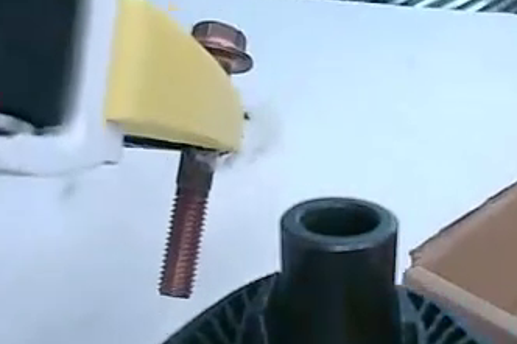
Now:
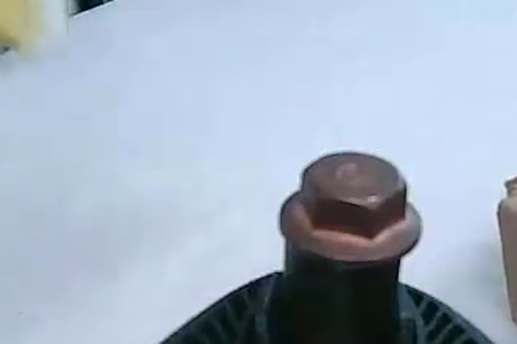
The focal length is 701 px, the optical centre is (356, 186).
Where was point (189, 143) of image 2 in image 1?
[117, 200]
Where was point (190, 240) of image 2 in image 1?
[118, 305]
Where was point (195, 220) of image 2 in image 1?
[123, 283]
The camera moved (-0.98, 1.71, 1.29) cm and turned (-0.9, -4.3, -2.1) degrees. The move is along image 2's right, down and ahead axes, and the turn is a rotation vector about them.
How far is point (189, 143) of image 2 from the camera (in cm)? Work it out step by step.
Same point in image 1: (117, 200)
Lens distortion: small
Without the rotation = (117, 200) rotated by (0.9, 4.3, 2.1) degrees = (174, 181)
Shift in y = 181 - 143 = 38 px
Pixels from centre = 181 - 186 = -5 px
Depth = (focal length * move down - pixels from centre * move ahead) / shift = (701 * 1.71 - (-5) * 1.29) / 38 = (1198.71 - (-6.45)) / 38 = 1205.16 / 38 = 31.7 cm
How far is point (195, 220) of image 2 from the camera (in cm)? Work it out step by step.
Same point in image 1: (123, 283)
Lens distortion: small
Without the rotation = (123, 283) rotated by (0.9, 4.3, 2.1) degrees = (177, 262)
Shift in y = 262 - 220 = 42 px
Pixels from centre = 262 - 186 = 76 px
Depth = (focal length * move down - pixels from centre * move ahead) / shift = (701 * 1.71 - 76 * 1.29) / 42 = (1198.71 - 98.04) / 42 = 1100.67 / 42 = 26.2 cm
